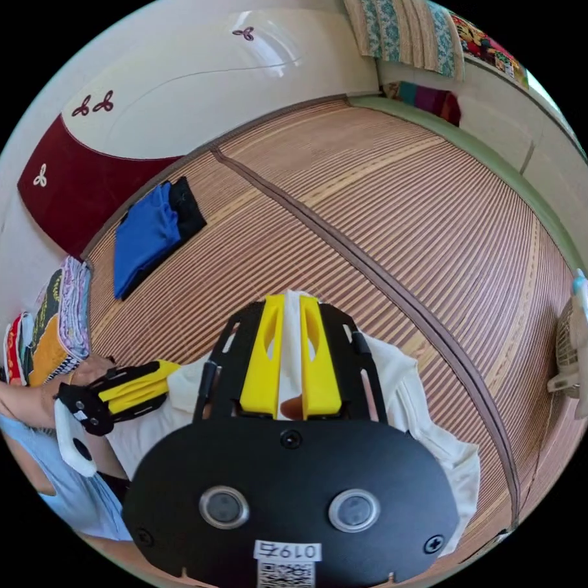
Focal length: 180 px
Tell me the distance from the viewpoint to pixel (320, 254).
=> Pixel (320, 254) sits about 12.0 in away.
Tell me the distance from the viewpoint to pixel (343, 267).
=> Pixel (343, 267) sits about 11.3 in away.
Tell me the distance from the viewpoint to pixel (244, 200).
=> Pixel (244, 200) sits about 16.4 in away.
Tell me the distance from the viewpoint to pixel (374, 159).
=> Pixel (374, 159) sits about 15.4 in away.
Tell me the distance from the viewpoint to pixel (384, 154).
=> Pixel (384, 154) sits about 15.6 in away.
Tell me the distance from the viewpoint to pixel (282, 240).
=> Pixel (282, 240) sits about 13.2 in away.
